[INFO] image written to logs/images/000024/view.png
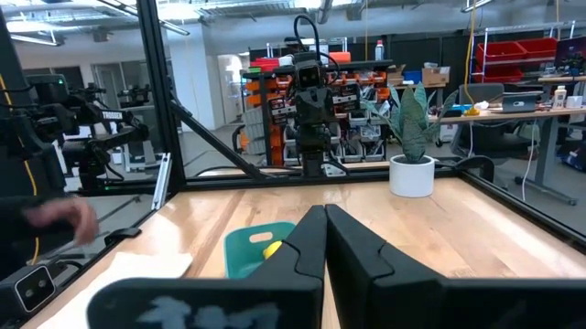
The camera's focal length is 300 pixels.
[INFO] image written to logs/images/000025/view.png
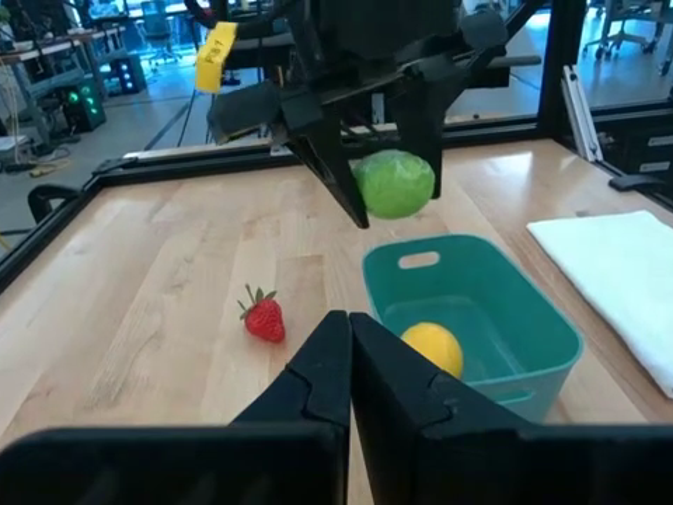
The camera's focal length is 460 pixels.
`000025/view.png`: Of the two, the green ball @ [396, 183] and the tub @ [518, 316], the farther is the tub.
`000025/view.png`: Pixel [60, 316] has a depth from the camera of 0.42 m.
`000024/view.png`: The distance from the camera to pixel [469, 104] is 2.40 m.
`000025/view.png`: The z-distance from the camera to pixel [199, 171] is 0.73 m.
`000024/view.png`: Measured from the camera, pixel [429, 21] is 4.35 m away.
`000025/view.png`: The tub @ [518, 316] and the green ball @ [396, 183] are 0.13 m apart.
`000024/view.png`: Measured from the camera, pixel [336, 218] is 0.09 m away.
